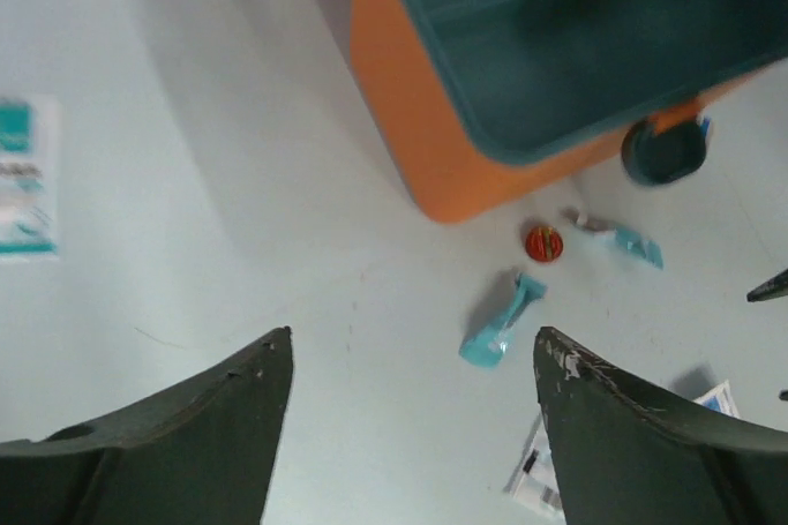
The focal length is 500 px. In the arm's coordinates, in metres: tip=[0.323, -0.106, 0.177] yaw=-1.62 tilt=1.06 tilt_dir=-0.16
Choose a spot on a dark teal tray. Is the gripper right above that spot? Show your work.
Dark teal tray: pixel (558, 68)
Spot straight below the gripper: (363, 354)
Error right in the image ≈ 0.088 m
Error up in the image ≈ 0.142 m
Image right, in the arm's axes = (cos(yaw), sin(yaw)) = (cos(-1.62), sin(-1.62)) = (-0.049, -0.999)
Image up, in the arm's axes = (-sin(yaw), cos(yaw)) = (0.999, -0.049)
Move = error right · image right + error up · image up = 0.088 · (-0.049, -0.999) + 0.142 · (0.999, -0.049) = (0.138, -0.095) m
Target = tip + move = (0.323, -0.106) + (0.138, -0.095) = (0.461, -0.201) m
Length of the move = √(0.138² + (-0.095)²) = 0.168 m
Lined up (within 0.02 m)? 0.168 ≥ 0.02, so no
